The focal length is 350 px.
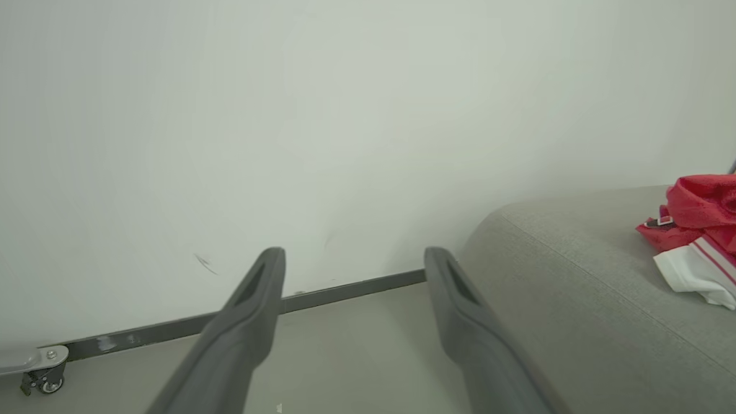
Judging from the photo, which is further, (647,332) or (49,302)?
(49,302)

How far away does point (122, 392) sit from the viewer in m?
0.571

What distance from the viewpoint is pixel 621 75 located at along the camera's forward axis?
2.784 feet

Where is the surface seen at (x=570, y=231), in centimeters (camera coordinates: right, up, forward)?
(30.7, -3.7, 53.4)

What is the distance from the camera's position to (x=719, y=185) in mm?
403

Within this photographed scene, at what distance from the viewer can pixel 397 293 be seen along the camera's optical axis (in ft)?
2.841

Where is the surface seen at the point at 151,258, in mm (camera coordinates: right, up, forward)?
(-372, -89, 591)

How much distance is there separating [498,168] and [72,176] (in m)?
0.818

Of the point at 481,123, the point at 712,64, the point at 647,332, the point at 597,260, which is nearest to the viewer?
the point at 647,332

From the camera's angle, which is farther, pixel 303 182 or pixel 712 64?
pixel 712 64

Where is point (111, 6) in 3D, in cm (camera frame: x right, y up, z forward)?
(-32.0, 25.0, 41.9)

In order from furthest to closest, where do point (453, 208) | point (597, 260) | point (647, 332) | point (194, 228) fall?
point (453, 208) → point (194, 228) → point (597, 260) → point (647, 332)

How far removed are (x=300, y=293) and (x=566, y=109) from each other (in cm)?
75.0

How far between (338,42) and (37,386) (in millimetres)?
736

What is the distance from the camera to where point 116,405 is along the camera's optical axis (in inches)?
21.64

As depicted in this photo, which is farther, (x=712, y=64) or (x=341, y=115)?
(x=712, y=64)

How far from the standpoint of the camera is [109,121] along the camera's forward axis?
1.561ft

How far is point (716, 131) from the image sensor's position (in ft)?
4.002

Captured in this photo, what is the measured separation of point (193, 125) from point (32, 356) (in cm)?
45.3

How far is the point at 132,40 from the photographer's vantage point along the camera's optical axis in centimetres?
44.5

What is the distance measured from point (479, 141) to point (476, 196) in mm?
147

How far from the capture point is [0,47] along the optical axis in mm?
390

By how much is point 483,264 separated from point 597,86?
0.566 m
